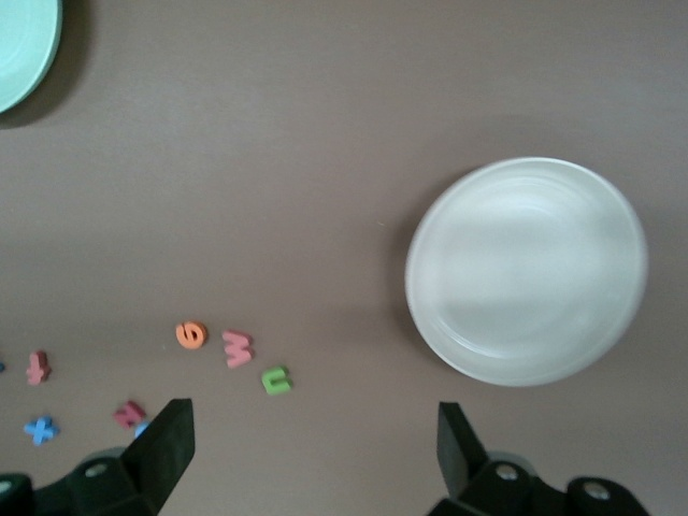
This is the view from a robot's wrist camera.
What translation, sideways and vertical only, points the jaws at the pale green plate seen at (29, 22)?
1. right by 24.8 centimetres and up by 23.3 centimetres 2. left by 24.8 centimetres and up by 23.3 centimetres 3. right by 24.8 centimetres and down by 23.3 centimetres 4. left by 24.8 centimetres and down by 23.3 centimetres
2
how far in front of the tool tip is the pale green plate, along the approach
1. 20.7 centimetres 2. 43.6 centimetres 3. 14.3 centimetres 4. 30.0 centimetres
1
